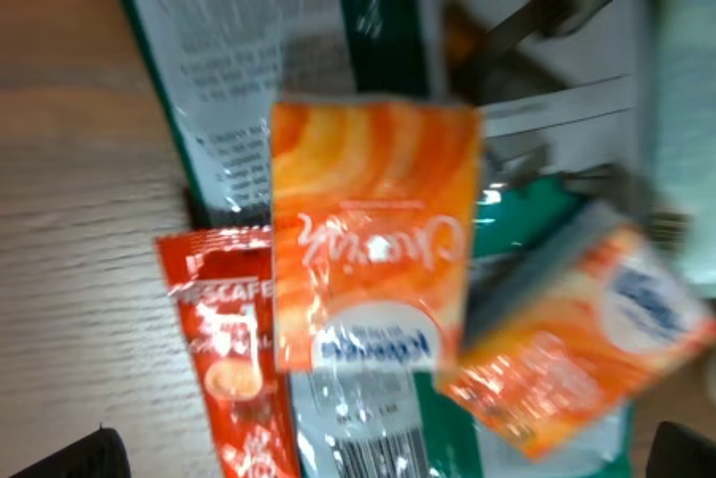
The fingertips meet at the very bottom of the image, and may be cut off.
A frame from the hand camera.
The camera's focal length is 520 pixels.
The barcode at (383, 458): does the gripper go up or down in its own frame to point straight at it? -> down
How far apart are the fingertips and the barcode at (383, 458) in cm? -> roughly 10.4 cm
